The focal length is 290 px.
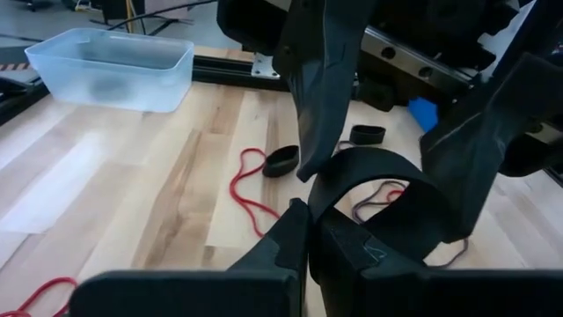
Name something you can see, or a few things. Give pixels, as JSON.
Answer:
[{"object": "broad black rubber band", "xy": [388, 189]}]

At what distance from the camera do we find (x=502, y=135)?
10.6 cm

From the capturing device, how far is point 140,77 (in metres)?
0.367

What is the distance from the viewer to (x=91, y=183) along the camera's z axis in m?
0.283

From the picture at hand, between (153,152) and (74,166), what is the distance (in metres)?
0.078

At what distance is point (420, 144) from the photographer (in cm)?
14.5

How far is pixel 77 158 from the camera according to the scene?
30.8 cm

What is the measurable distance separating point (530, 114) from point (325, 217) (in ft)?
0.308

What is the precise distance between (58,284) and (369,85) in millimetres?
253

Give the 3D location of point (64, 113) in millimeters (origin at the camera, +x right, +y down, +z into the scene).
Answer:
(-287, -63, 369)

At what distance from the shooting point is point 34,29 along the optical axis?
2.701 m

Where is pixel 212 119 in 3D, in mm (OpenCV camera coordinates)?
(-101, -59, 402)

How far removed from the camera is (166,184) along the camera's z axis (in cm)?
29.6

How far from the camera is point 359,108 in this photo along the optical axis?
0.486m

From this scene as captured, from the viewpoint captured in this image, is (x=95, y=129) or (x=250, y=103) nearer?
(x=95, y=129)

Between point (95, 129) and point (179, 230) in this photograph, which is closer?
point (179, 230)

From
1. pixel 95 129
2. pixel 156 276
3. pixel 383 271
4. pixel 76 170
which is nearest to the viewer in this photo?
pixel 156 276

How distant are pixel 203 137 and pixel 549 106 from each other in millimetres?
329
